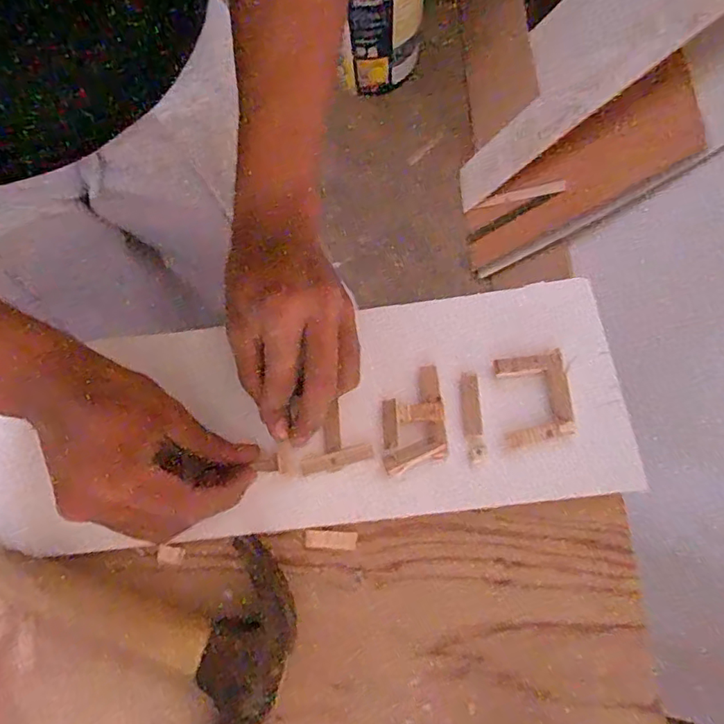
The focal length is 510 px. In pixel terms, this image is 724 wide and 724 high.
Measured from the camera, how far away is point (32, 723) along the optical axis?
0.31m

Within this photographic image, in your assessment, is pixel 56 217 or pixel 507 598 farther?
pixel 56 217

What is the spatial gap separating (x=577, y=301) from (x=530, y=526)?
15.5cm

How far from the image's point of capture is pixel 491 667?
0.31 metres

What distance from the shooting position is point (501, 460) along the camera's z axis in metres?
0.33

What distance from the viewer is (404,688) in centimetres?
30.7

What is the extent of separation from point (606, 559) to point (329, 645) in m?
0.18

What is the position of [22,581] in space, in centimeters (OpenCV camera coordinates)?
(-21.7, 14.0, 32.8)

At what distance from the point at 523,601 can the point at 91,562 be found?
0.28m

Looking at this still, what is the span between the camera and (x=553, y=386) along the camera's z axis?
0.34 meters

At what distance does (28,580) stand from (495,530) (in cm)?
30.0

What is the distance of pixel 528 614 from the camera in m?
0.32

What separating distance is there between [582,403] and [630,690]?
0.547ft

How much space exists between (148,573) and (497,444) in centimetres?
24.0

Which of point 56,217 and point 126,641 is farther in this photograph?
point 56,217

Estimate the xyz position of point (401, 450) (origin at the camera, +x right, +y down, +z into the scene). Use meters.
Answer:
(0.026, 0.058, 0.335)

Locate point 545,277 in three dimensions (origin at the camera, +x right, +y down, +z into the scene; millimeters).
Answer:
(130, -60, 362)

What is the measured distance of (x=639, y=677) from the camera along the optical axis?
0.30 meters

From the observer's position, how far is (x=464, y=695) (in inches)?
12.02

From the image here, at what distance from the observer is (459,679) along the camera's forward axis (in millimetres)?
309
